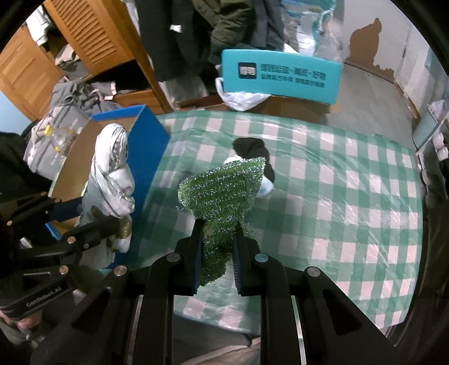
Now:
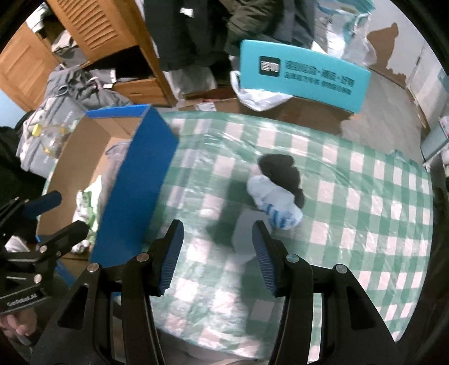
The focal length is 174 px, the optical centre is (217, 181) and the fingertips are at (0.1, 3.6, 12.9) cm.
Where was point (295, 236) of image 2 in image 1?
[270, 207]
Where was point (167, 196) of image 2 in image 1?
[159, 179]
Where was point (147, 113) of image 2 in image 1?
[142, 112]
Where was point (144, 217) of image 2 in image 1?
[139, 199]
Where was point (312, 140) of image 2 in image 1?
[282, 126]
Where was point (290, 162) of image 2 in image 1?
[261, 143]
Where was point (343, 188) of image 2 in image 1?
[315, 165]
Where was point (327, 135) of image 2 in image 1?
[296, 121]
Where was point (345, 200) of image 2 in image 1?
[318, 175]
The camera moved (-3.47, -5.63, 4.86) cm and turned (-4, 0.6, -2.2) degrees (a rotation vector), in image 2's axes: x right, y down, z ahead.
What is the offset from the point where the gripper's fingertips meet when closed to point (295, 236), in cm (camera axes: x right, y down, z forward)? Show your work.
In image 1: (270, 207)
Lens distortion: too large to triangulate
Depth by eye ≈ 24.0 cm
Right of the camera ≈ 12.2 cm
Down from the camera ≈ 8.6 cm
From the fingertips = (right, down, depth) - fingertips = (12.2, 8.6, 24.0) - (0.1, 3.6, 12.9) = (12.1, 5.0, 11.1) cm
Would the fingertips close on that exact spot? no
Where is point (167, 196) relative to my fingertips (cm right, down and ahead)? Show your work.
In image 1: (159, 179)
Lens distortion: small
Corrected for the turn = (159, 179) rotated by (4, -0.6, 2.2) degrees = (157, 165)
Shift in y = 165 - 196 = -31 px
Pixels from centre = 165 - 181 = -16 px
Depth = (focal length · move down - pixels from centre · move ahead) / shift = (174 · (-5.63) - (-16) · 4.86) / (-31) = (-979.62 - (-77.76)) / (-31) = -901.86 / (-31) = 29.1 cm
Right of the camera ≈ -8.7 cm
Down from the camera ≈ 2.6 cm
From the fingertips = (right, down, depth) - fingertips = (-8.7, 2.6, 29.1) - (0.1, 3.6, 12.9) = (-8.8, -1.0, 16.2) cm
Would the fingertips close on that exact spot? no
